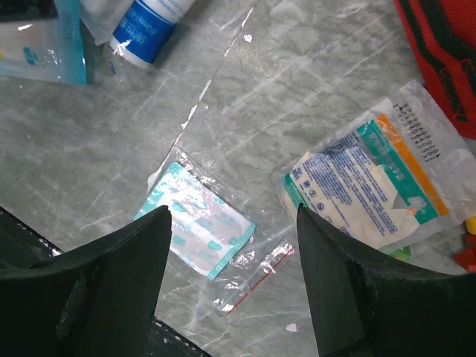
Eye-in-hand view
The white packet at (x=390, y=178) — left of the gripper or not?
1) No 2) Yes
1

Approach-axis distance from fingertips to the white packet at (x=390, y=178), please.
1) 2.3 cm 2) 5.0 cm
2

